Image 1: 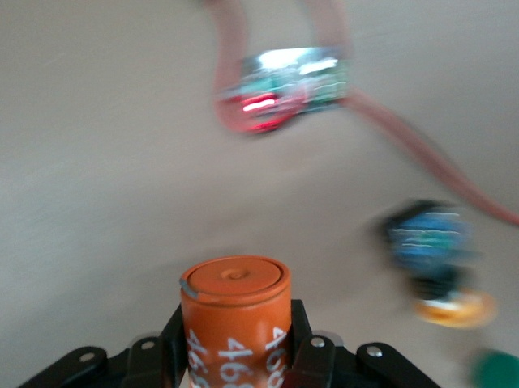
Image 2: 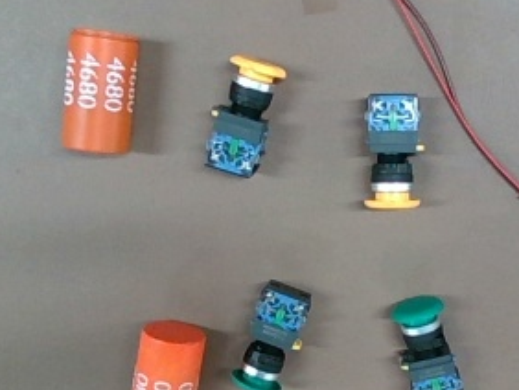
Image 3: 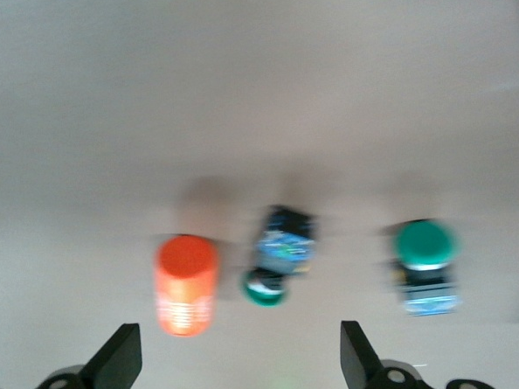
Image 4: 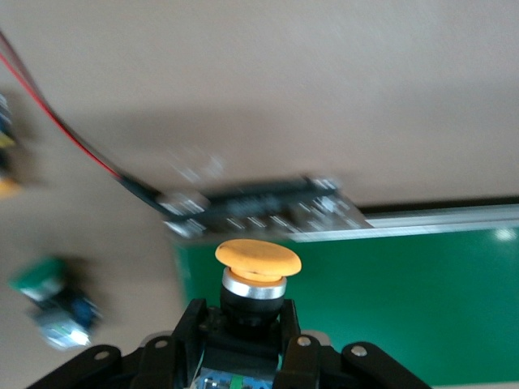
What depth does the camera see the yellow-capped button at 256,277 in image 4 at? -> approximately 0.134 m
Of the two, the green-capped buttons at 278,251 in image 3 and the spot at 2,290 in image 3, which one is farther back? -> the spot at 2,290 in image 3
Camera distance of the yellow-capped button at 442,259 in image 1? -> approximately 0.195 m
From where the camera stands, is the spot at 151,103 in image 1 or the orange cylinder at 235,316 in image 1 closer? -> the orange cylinder at 235,316 in image 1
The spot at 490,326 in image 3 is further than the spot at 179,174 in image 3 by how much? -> approximately 0.066 m
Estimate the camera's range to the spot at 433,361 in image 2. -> approximately 0.486 m
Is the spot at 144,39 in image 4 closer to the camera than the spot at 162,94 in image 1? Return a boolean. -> false
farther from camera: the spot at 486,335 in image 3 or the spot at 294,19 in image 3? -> the spot at 486,335 in image 3
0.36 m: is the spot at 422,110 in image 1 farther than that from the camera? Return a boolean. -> false
